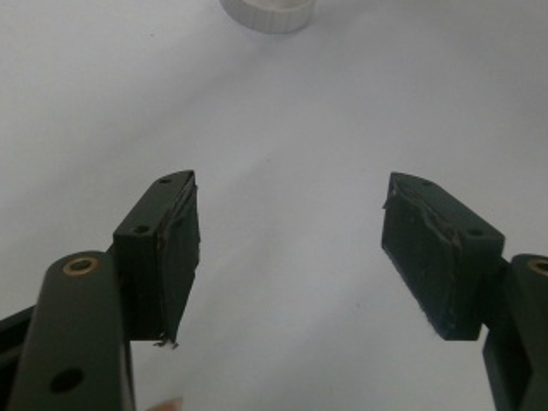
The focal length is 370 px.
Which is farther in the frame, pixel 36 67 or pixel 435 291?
pixel 36 67

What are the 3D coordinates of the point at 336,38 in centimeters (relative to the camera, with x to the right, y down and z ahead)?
(3.8, -10.2, 22.6)

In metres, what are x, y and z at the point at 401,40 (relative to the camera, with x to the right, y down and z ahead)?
(0.081, -0.106, 0.237)

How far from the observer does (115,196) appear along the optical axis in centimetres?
16.3

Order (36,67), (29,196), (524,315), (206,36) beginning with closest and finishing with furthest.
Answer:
(524,315)
(29,196)
(36,67)
(206,36)

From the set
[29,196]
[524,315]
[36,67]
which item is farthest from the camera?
[36,67]

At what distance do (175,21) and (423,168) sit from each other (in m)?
0.160

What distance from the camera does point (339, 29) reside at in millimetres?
230

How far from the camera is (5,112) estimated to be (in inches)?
6.58

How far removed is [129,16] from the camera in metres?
0.202

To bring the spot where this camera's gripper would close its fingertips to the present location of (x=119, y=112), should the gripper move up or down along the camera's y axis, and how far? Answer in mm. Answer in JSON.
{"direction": "up", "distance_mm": 41}

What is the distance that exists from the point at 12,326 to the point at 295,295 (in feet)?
0.365

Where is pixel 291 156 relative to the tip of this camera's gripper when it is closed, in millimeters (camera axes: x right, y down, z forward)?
(6, -20, 81)

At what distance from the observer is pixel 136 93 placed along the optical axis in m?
0.184

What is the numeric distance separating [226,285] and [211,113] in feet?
0.284

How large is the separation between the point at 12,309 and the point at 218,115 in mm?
122

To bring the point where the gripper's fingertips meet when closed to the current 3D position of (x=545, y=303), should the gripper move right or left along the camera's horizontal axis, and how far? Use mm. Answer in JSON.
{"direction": "right", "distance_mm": 42}

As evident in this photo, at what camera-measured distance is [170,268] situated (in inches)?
3.30

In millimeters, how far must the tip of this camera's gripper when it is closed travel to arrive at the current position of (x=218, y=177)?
75

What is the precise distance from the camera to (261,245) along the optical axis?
0.549ft

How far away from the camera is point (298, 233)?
0.173m

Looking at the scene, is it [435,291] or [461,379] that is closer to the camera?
[435,291]

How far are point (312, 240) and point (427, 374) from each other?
76 millimetres

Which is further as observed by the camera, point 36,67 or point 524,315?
point 36,67

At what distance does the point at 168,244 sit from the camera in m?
0.082

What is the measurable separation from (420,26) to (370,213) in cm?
14.5

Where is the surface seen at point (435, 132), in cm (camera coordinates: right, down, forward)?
(9.3, -4.2, 21.4)
